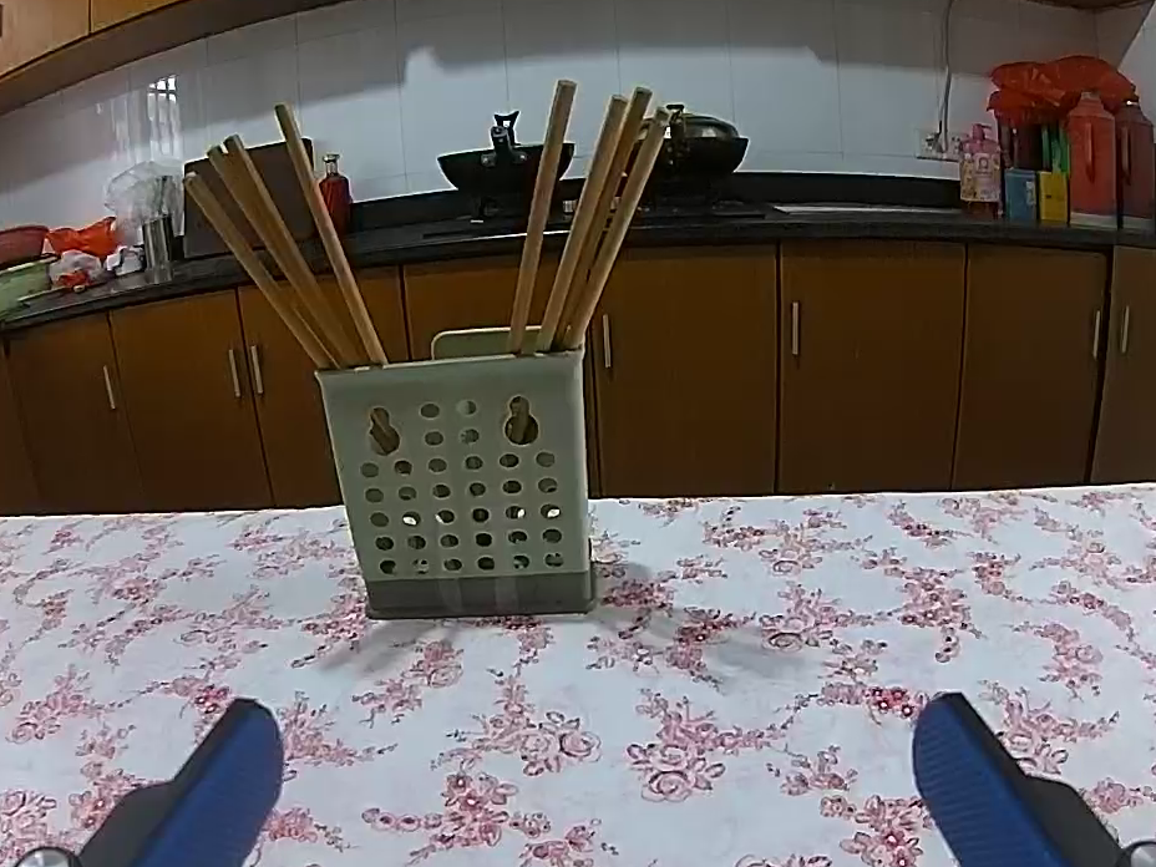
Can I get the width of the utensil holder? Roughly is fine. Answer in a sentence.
That'd be about 125 mm.
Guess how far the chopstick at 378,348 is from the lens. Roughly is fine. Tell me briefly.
Somewhere near 344 mm.
